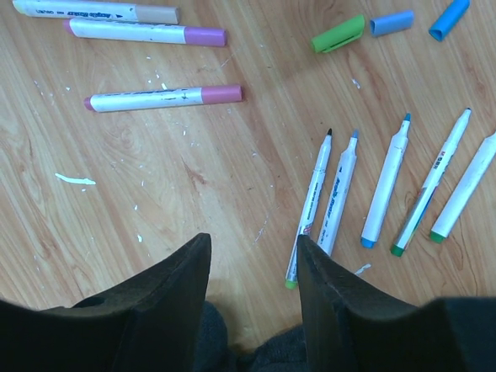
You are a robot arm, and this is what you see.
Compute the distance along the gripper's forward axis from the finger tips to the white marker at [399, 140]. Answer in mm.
120 millimeters
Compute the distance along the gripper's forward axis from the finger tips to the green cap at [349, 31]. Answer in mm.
174 millimeters
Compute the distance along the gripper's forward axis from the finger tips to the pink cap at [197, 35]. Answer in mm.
172 millimeters
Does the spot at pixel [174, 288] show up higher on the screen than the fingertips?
nope
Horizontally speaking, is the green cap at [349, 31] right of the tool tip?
yep
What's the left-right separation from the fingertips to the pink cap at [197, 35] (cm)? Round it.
left by 5 centimeters
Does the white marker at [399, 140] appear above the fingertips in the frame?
yep
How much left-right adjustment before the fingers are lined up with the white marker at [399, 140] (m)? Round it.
right by 0.11 meters
